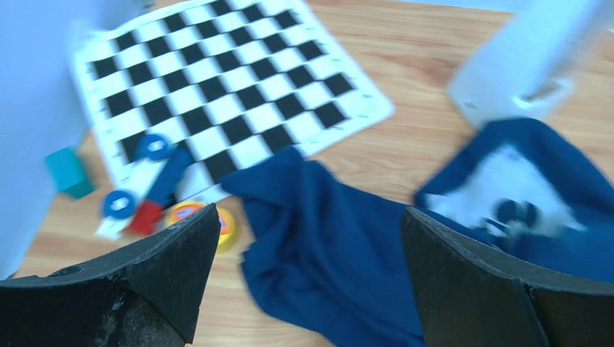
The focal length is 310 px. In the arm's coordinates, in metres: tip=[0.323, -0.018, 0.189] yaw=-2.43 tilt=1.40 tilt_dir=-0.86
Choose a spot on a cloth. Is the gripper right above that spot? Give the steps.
Cloth: at (326, 245)
Going straight down, the gripper lands at: (306, 279)
Offset right in the image ≈ 0.017 m
Offset up in the image ≈ 0.026 m
Image right, in the arm's axes = (cos(yaw), sin(yaw)) = (cos(-2.43), sin(-2.43)) = (-0.757, -0.653)
Image up, in the arm's axes = (-sin(yaw), cos(yaw)) = (0.653, -0.757)
Move = offset right × image right + offset up × image up = 0.017 × (-0.757, -0.653) + 0.026 × (0.653, -0.757) = (0.004, -0.031) m
Goal = tip + move = (0.323, -0.018) + (0.004, -0.031) = (0.327, -0.049) m
Length of the move = √(0.004² + (-0.031)²) = 0.031 m
Lined up (within 0.02 m)? 0.031 ≥ 0.02, so no
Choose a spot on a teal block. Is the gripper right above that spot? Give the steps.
Teal block: at (69, 172)
Going straight down, the gripper lands at: (306, 279)
Offset right in the image ≈ -0.248 m
Offset up in the image ≈ 0.101 m
Image right, in the arm's axes = (cos(yaw), sin(yaw)) = (cos(-2.43), sin(-2.43)) = (-0.757, -0.653)
Image up, in the arm's axes = (-sin(yaw), cos(yaw)) = (0.653, -0.757)
Move = offset right × image right + offset up × image up = -0.248 × (-0.757, -0.653) + 0.101 × (0.653, -0.757) = (0.254, 0.085) m
Goal = tip + move = (0.323, -0.018) + (0.254, 0.085) = (0.577, 0.067) m
Length of the move = √(0.254² + 0.085²) = 0.268 m
Lined up (within 0.02 m)? 0.268 ≥ 0.02, so no
